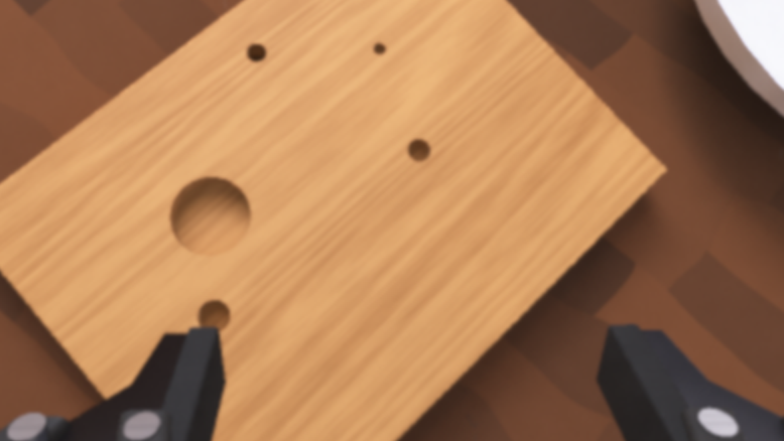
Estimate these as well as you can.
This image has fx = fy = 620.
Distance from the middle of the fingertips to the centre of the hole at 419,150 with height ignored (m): 0.059 m
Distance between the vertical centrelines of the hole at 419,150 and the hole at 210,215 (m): 0.069 m
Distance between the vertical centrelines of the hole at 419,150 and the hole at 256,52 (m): 0.062 m
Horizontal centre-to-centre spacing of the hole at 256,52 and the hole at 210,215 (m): 0.055 m
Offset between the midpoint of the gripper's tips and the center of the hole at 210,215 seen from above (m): 0.057 m
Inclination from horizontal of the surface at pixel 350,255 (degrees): 0°
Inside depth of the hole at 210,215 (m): 0.008 m
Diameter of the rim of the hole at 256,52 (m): 0.007 m
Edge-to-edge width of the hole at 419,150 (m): 0.008 m
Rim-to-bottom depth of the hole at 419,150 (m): 0.006 m
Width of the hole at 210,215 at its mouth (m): 0.024 m
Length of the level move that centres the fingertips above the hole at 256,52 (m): 0.093 m
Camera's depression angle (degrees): 78°
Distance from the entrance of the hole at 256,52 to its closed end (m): 0.010 m
